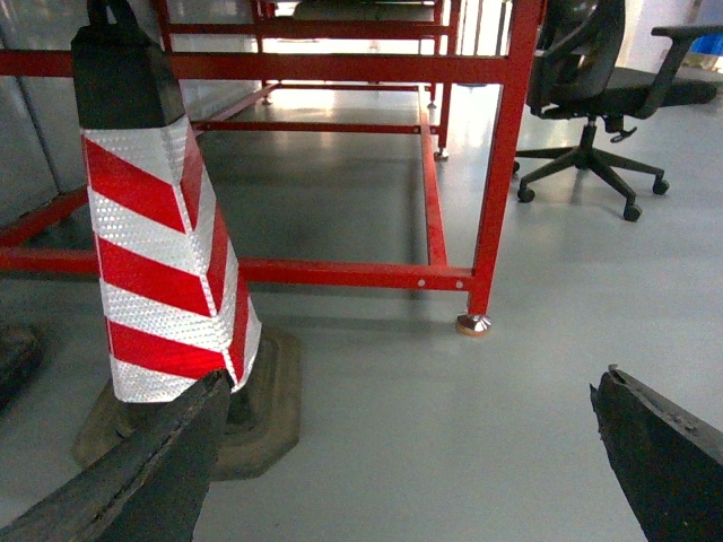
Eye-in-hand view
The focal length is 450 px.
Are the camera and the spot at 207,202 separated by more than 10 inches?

Yes

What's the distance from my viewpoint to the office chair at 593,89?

151.3 centimetres

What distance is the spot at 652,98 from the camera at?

147.6 centimetres

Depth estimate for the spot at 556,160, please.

179.8 centimetres

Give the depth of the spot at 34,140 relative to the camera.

141.3 centimetres

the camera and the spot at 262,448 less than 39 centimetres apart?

No

